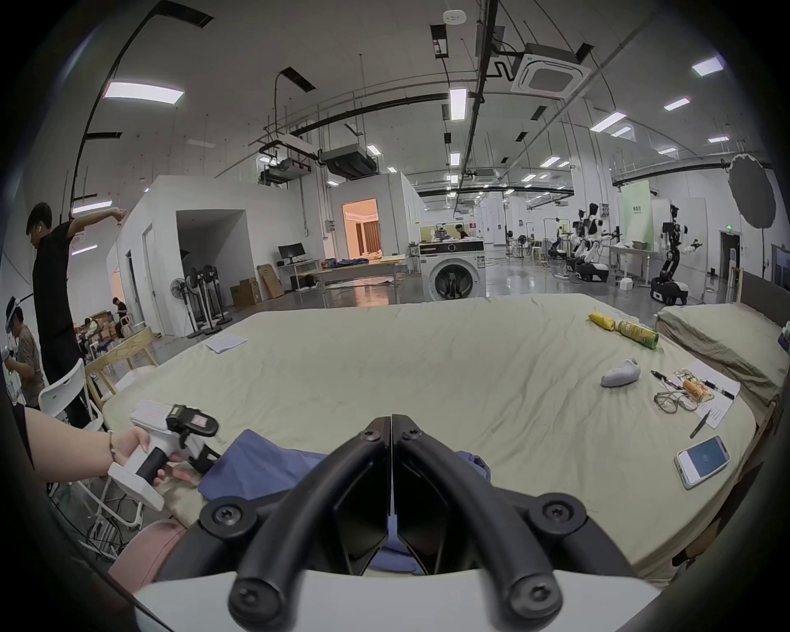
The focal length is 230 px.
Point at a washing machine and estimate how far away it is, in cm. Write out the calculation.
Position in the image: (451, 264)
Edge pixels: (421, 272), (484, 266)
Span in pixels = sqrt((484 - 421)**2 + (272 - 266)**2) = 63 px
Real span ~ 58.0 cm
Distance = focal length * real span / span in pixels = 230 * 58.0 / 63 = 211.7 cm
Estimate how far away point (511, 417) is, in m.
0.365
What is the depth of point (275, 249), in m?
5.572
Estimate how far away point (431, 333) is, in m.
0.770
